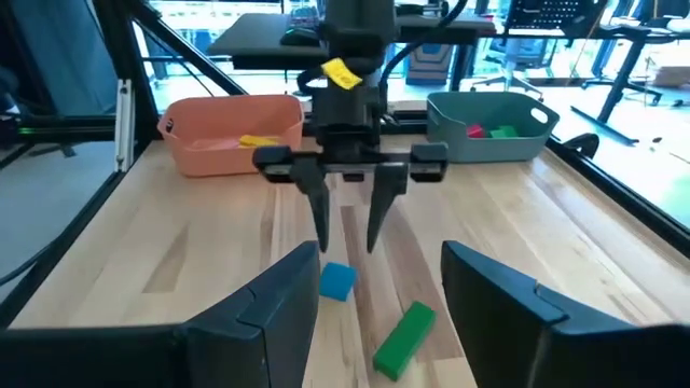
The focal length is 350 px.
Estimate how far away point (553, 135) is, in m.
0.65
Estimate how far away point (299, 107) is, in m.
0.58
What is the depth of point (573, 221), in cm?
47.1
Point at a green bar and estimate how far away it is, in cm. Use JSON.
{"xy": [401, 345], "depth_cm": 29.9}
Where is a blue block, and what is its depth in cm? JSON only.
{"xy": [339, 275], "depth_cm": 35.6}
